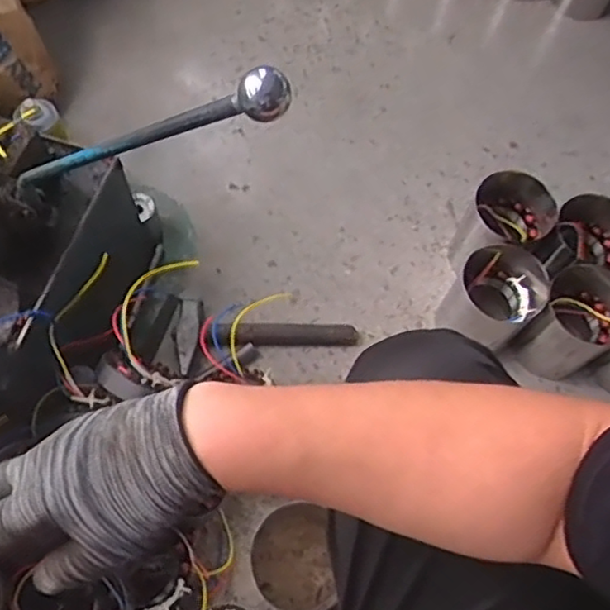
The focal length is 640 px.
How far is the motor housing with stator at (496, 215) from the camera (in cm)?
100.7
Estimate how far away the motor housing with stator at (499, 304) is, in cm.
96.9
